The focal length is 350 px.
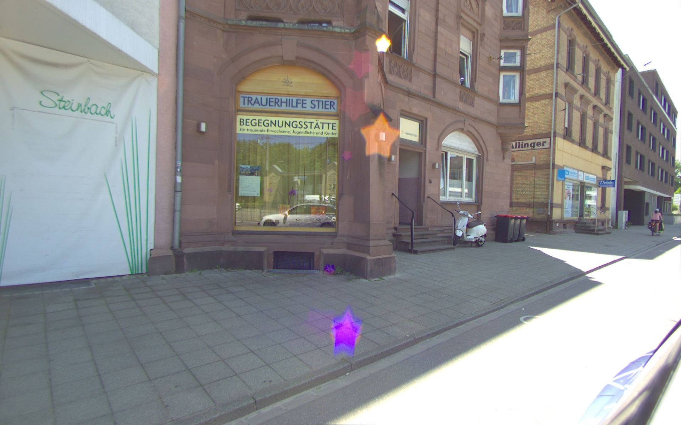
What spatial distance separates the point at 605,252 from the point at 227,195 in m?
12.4

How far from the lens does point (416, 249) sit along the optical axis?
9.39 metres

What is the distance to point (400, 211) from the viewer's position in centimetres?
1187

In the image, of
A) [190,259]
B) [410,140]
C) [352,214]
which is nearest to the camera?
[190,259]

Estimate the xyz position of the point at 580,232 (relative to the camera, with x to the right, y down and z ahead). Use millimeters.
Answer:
(14134, 1367, 20355)

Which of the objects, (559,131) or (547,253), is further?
(559,131)

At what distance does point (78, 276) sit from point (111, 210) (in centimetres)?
105

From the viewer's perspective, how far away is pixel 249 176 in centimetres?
713

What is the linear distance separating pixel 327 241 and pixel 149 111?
152 inches

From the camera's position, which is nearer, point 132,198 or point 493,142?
point 132,198

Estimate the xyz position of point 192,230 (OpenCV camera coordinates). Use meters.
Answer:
(-2.65, 0.39, 6.47)

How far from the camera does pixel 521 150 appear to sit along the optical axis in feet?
67.6

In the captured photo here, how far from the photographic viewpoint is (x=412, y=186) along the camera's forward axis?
11.5 m

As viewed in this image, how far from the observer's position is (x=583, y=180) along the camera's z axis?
2293 cm

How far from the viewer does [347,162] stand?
701 centimetres

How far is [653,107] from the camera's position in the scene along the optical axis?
126 ft

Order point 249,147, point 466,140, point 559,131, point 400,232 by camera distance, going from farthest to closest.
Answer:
1. point 559,131
2. point 466,140
3. point 400,232
4. point 249,147

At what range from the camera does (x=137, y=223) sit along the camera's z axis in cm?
586

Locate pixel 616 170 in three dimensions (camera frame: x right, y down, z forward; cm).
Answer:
(2247, -293, 2822)

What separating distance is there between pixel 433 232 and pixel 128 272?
807 centimetres

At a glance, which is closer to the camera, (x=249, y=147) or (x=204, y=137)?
(x=204, y=137)

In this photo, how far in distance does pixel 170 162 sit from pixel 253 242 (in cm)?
204

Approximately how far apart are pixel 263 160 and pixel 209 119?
4.52ft
